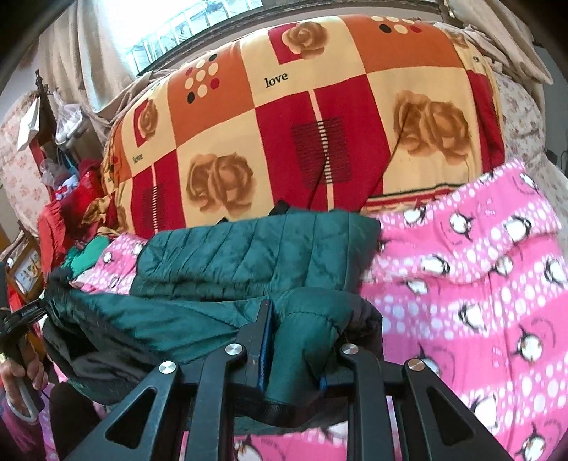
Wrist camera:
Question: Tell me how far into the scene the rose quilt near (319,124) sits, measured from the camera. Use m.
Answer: about 0.39 meters

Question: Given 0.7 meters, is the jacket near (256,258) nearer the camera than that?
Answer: yes

